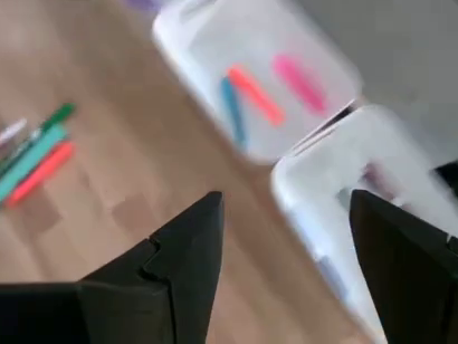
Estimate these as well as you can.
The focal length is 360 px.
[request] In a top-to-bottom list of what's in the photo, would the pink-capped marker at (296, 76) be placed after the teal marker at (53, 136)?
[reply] No
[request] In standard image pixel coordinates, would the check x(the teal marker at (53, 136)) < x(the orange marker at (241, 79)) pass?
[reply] Yes
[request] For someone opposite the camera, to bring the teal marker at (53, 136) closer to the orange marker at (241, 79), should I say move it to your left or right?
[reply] Left
